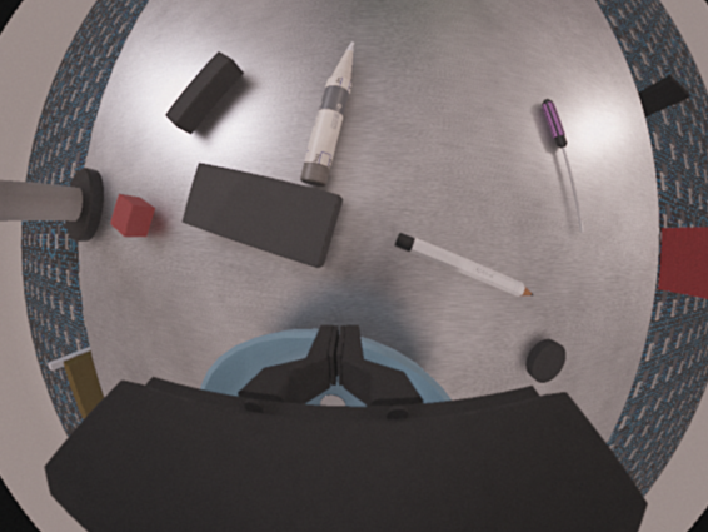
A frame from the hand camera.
### Checking: how far is the block at pixel <203, 93> from my camera right now?
A. 4.1 cm
B. 8.0 cm
C. 15.8 cm
C

### Say the depth of the box at pixel <263, 213>.
A. 8.1 cm
B. 16.4 cm
C. 33.4 cm
D. 67.9 cm
B

### What is the distance between the camera and the cap at pixel <546, 361>?
A. 26.9 cm
B. 16.4 cm
B

### At what distance from the camera does the marker at pixel <328, 124> appear?
A. 7.9 cm
B. 15.7 cm
B

### How far is the coin at pixel <332, 401> from where the picture was taken?
A. 2.2 cm
B. 4.6 cm
C. 18.7 cm
D. 9.2 cm
C

